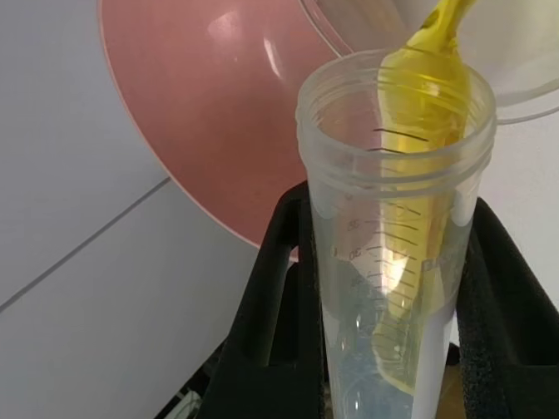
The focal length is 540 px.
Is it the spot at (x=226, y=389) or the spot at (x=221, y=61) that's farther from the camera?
The spot at (x=221, y=61)
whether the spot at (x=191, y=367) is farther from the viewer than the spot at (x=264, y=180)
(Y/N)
Y
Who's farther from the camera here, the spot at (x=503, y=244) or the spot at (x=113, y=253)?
The spot at (x=113, y=253)
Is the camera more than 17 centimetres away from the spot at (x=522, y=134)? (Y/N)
Y
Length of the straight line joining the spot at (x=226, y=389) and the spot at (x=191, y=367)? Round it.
67 centimetres
